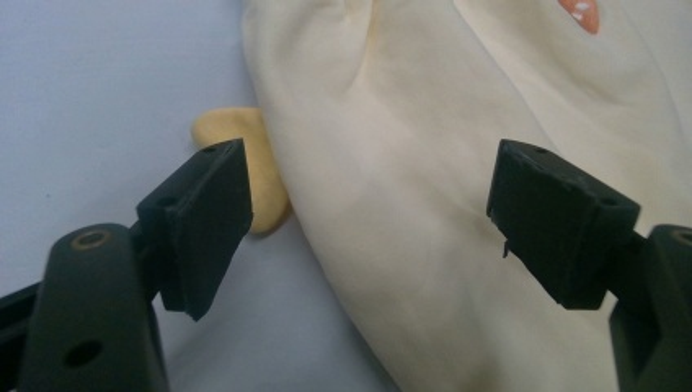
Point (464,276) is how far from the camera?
11.1 centimetres, roughly.

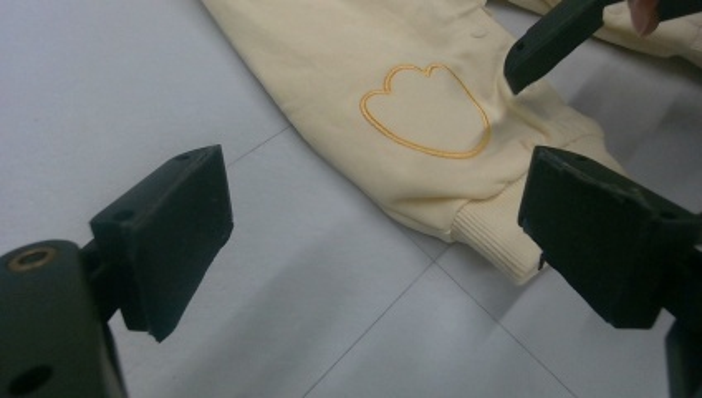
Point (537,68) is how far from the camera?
14.3 centimetres, roughly.

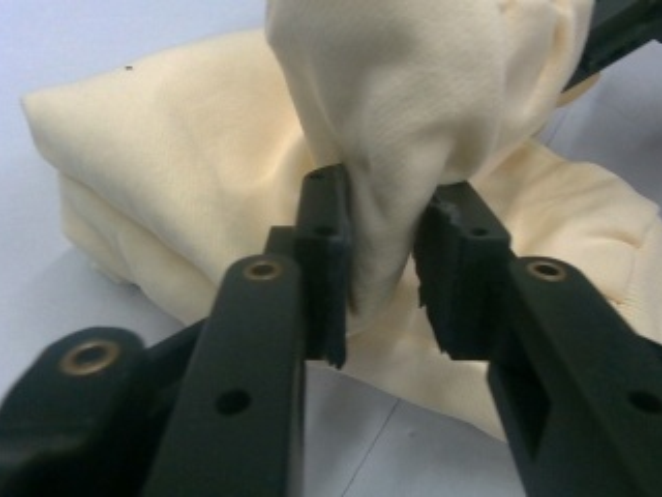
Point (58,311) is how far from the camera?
14.2 centimetres, roughly.

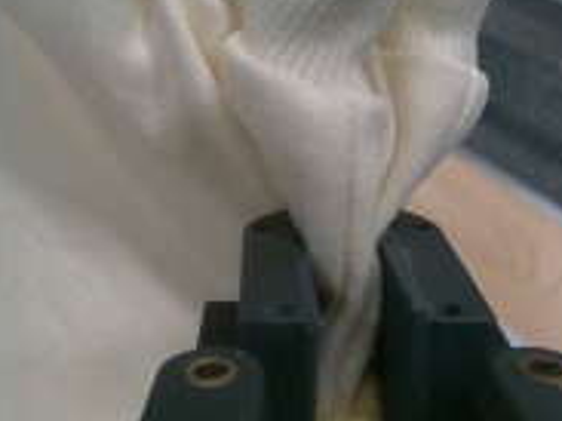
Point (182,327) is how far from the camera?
11.7 centimetres, roughly.

